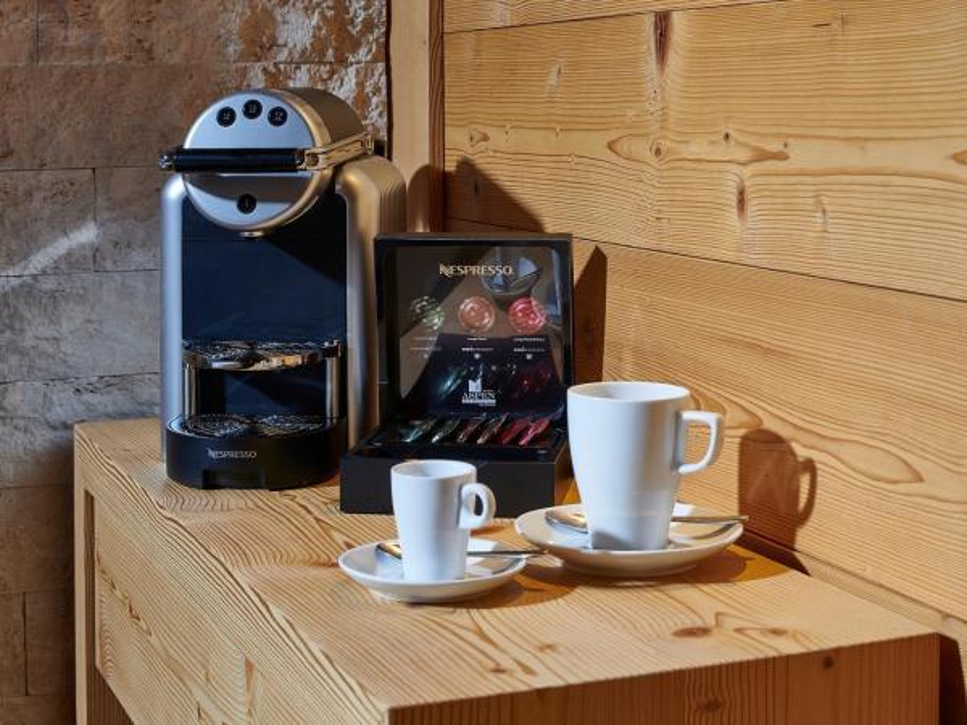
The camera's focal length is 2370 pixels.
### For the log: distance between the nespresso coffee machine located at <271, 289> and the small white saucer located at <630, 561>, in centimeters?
approx. 48.0 cm

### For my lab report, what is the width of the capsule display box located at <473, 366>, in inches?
approx. 6.1 in

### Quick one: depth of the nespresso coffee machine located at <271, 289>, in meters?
approx. 1.940 m

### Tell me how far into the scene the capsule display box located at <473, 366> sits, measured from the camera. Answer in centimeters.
approx. 189.4 cm

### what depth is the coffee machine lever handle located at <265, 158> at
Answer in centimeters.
approx. 185.0 cm

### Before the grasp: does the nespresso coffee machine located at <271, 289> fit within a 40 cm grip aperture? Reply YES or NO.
YES

